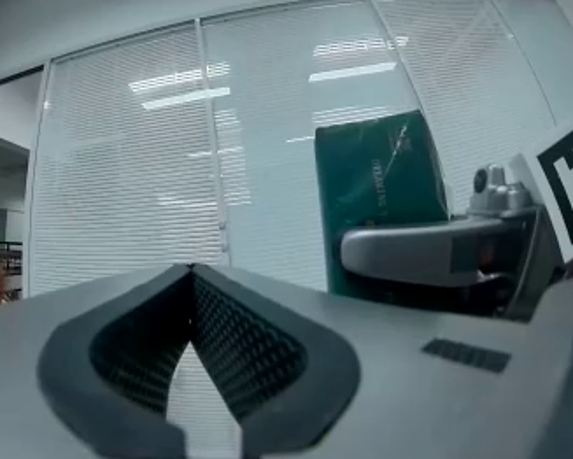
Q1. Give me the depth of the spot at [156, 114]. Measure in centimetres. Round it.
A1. 113 cm

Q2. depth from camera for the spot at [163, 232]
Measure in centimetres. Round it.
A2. 115 cm

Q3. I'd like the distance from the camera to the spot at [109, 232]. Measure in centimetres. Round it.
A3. 111 cm

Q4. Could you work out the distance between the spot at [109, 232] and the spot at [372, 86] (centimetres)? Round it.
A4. 151 cm

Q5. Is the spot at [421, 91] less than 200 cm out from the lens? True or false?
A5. true

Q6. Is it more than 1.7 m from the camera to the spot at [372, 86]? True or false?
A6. false

